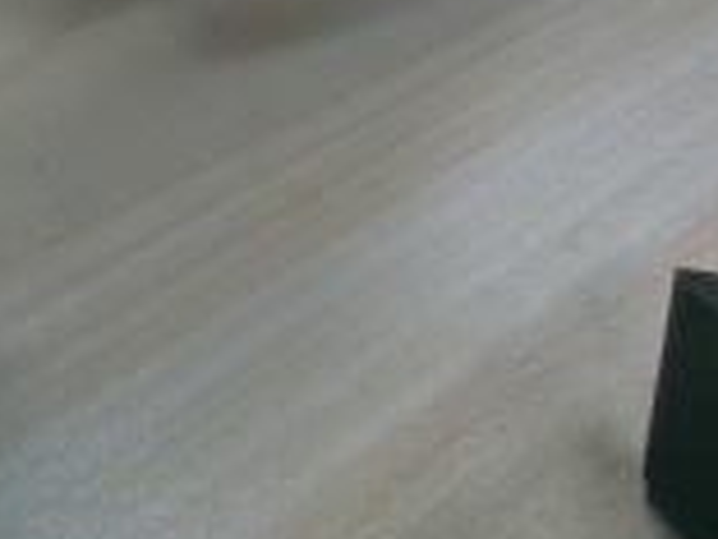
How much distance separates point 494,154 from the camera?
131 millimetres

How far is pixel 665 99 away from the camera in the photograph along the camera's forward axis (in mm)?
140

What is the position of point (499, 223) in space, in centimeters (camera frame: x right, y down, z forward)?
(1.6, -0.6, 12.6)

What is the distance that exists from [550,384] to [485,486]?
0.048 ft

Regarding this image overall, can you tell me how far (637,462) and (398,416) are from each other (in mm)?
26

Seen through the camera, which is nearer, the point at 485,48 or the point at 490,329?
the point at 490,329

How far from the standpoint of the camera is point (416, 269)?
121mm

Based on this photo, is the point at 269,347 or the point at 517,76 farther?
the point at 517,76

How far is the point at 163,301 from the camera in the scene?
0.114 metres

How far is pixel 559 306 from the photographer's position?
0.400 ft

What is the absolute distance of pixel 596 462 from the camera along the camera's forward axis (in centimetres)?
11.3

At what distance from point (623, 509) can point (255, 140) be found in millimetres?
60

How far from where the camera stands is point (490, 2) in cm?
14.4

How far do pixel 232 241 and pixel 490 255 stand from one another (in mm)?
31

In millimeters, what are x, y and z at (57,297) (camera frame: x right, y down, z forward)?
(-35, 3, 112)

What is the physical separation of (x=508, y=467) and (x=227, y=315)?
0.035 m

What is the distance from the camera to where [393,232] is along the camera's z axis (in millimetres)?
123

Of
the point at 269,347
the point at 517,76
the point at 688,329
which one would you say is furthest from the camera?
the point at 517,76

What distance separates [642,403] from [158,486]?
54 millimetres

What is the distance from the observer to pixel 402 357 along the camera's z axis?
0.116 metres

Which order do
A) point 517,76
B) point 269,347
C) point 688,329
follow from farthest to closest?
point 517,76 > point 269,347 > point 688,329

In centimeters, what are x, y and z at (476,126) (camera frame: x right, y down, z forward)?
(1.5, -1.8, 13.3)
